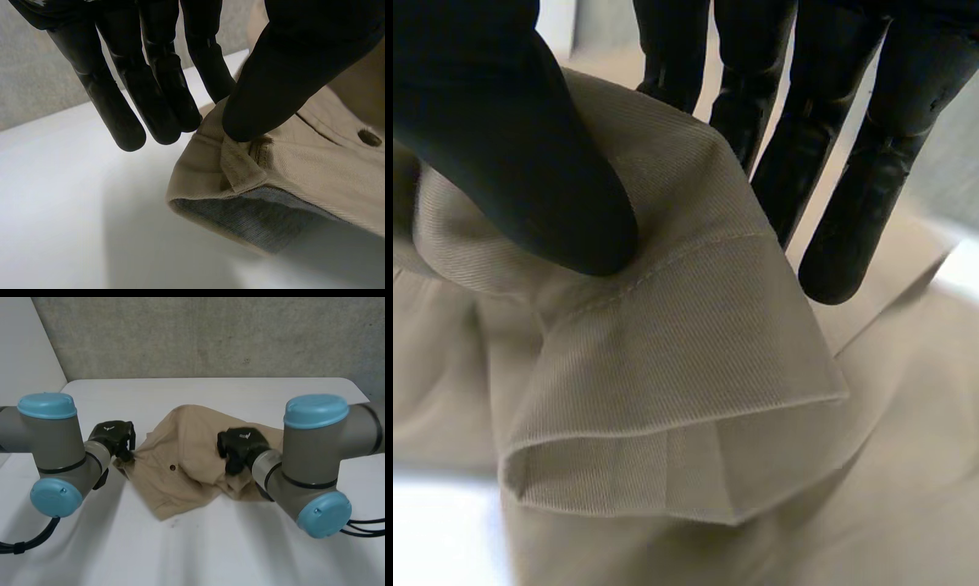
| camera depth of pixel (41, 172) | 0.36 m. |
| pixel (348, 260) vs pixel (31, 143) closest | Pixel (348, 260). |
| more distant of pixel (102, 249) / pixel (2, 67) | Pixel (2, 67). |
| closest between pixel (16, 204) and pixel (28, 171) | Pixel (16, 204). |
